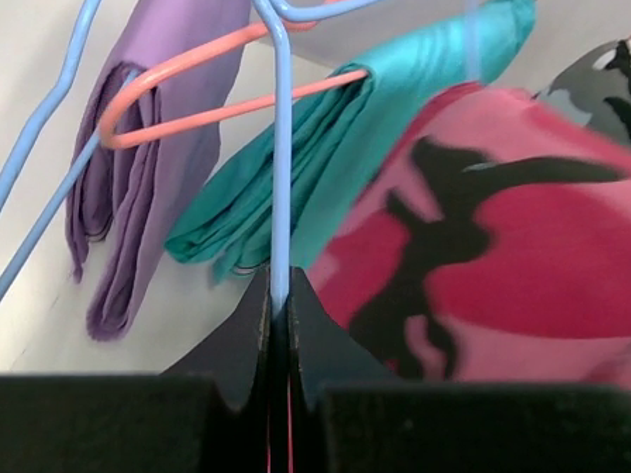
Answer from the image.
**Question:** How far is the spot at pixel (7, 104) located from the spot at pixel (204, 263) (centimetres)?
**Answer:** about 26.2 centimetres

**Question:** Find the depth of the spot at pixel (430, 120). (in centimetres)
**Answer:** about 24.7 centimetres

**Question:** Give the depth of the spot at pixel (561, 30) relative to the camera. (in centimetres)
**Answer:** about 65.9 centimetres

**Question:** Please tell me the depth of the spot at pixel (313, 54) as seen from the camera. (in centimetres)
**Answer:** about 72.4 centimetres

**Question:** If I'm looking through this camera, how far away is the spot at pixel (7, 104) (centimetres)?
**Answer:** about 54.1 centimetres

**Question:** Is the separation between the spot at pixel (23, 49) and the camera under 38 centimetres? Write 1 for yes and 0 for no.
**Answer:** 0

